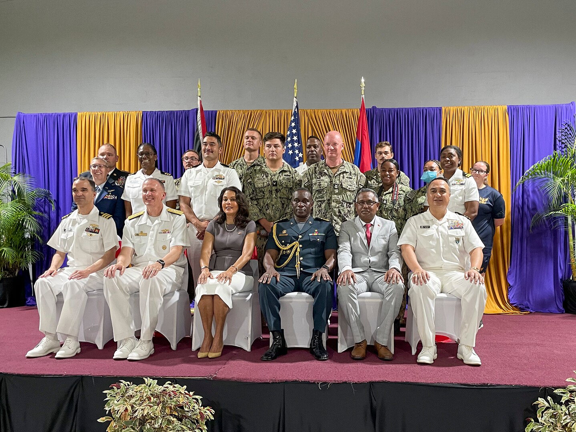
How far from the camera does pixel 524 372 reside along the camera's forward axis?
3.02 meters

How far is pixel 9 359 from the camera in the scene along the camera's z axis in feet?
11.1

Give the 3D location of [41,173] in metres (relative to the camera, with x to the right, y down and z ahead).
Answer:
(-3.26, -0.57, 6.43)

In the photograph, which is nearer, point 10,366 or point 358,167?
point 10,366

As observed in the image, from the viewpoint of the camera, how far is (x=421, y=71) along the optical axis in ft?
21.4

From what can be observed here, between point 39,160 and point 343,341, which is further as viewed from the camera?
point 39,160

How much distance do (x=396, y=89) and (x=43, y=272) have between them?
5216mm

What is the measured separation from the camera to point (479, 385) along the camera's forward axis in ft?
9.18

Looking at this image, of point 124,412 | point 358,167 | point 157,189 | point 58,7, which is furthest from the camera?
point 58,7

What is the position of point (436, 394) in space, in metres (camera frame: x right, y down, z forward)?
(0.85, 1.02, 2.80)

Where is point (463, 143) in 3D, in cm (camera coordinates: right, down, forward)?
(216, -89, 604)

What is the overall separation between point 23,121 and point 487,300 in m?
6.30

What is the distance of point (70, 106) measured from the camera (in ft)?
22.4

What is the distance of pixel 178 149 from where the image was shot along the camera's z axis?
6296 millimetres

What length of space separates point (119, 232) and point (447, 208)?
10.2 ft

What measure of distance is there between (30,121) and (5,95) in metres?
0.94

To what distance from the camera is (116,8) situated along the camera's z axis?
22.5 ft

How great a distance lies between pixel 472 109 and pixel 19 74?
20.4 feet

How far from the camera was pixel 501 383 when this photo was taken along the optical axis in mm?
2810

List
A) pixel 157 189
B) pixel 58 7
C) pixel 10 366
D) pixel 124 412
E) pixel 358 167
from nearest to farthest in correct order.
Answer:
pixel 124 412
pixel 10 366
pixel 157 189
pixel 358 167
pixel 58 7

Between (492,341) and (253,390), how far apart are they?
2150 millimetres

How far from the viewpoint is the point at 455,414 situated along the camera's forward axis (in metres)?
2.77
